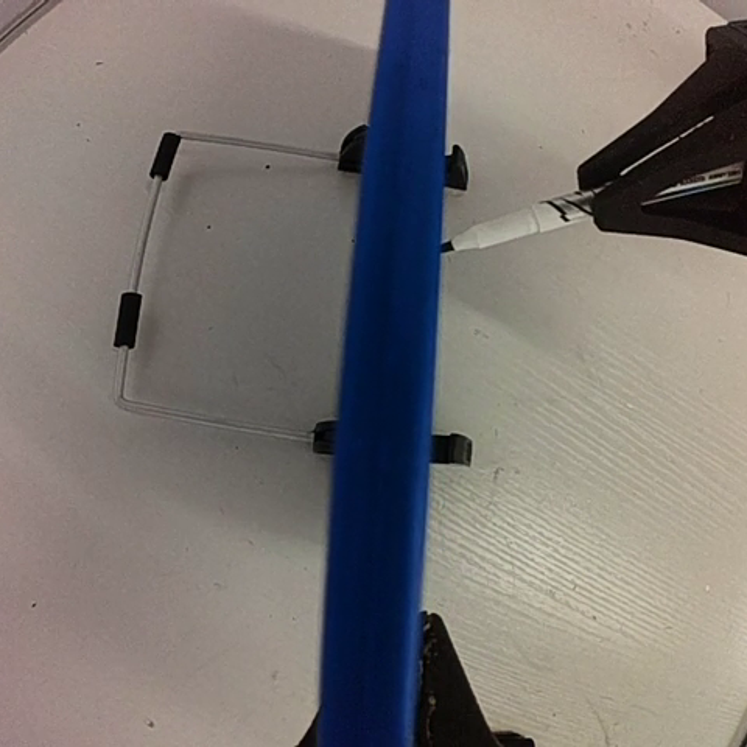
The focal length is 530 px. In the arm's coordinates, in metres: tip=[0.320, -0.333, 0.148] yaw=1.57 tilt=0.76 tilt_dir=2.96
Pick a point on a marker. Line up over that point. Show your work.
Marker: pixel (564, 210)
Going straight down, the gripper lands at: (351, 568)
Offset right in the picture ≈ 0.057 m
Offset up in the picture ≈ 0.117 m
Picture right, in the arm's axes = (cos(yaw), sin(yaw)) = (cos(1.57), sin(1.57)) = (0.001, 1.000)
Picture up, in the arm's axes = (-sin(yaw), cos(yaw)) = (-1.000, 0.001)
Move = offset right * picture right + offset up * picture up = 0.057 * (0.001, 1.000) + 0.117 * (-1.000, 0.001) = (-0.117, 0.057) m
New position = tip + move = (0.320, -0.333) + (-0.117, 0.057) = (0.203, -0.276) m
Distance to move = sqrt((-0.117)^2 + 0.057^2) = 0.130 m
Already lined up (within 0.02 m)? 0.130 >= 0.02, so no
